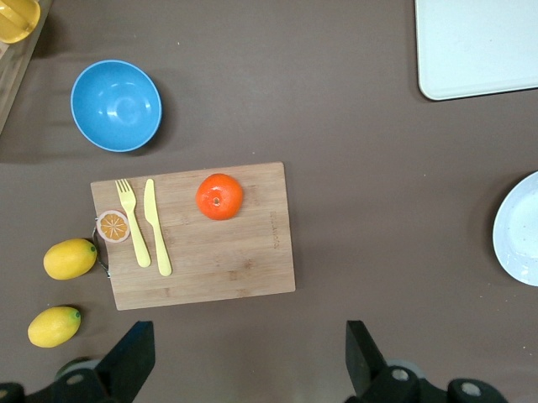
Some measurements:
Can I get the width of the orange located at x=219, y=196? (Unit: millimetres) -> 73 mm
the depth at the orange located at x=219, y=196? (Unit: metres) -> 0.505 m
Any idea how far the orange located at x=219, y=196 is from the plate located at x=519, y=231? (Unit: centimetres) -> 55.3 cm
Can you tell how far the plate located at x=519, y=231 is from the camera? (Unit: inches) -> 23.6 in
